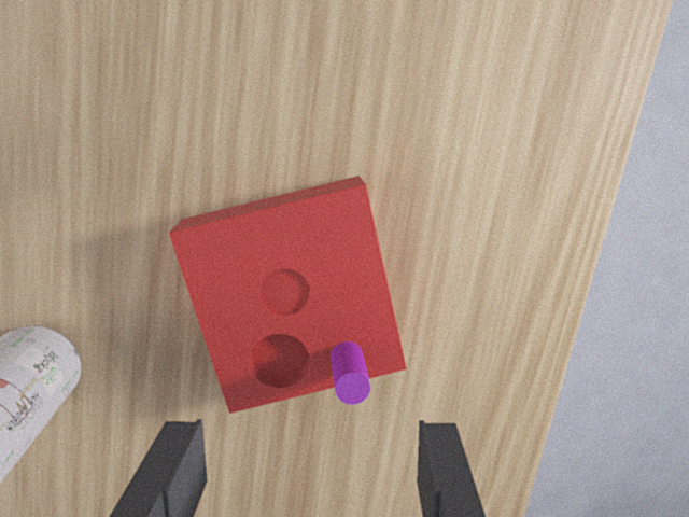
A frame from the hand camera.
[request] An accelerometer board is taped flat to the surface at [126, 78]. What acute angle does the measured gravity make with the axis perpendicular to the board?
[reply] 0 deg
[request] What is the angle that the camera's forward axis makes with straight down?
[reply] 17 deg
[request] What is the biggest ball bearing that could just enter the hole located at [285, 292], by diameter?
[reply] 1.1 in
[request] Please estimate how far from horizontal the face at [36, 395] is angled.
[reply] 90 deg
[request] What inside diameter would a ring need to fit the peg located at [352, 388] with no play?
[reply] 0.7 in
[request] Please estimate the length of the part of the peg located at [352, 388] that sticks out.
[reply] 1.5 in
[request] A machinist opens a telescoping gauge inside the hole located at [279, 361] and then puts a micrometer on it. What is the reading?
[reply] 1.4 in
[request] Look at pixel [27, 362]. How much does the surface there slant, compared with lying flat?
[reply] 90 deg
